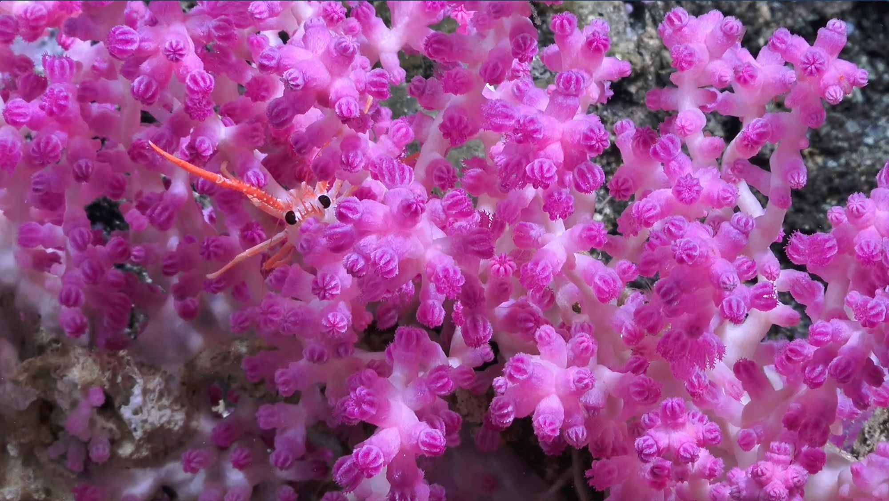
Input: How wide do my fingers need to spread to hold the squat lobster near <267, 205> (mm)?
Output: Roughly 26mm.
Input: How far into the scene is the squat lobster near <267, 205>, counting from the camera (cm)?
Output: The depth is 24.4cm.
